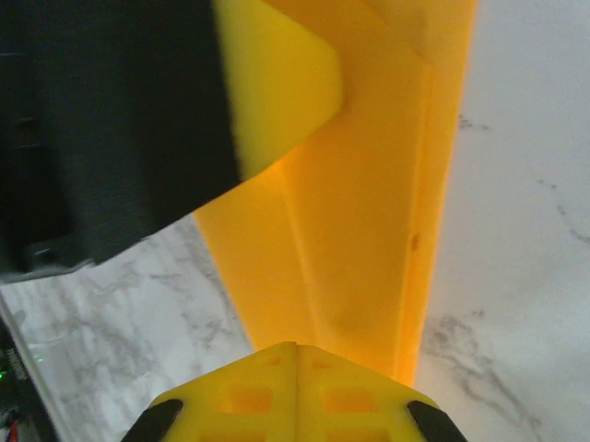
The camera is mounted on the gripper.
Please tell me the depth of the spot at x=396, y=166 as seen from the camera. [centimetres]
8.6

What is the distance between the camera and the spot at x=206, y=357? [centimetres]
14.9

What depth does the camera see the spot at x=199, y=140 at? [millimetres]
65

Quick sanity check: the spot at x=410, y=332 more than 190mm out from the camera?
no

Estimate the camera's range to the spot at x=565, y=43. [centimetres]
6.5

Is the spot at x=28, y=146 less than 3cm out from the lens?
no

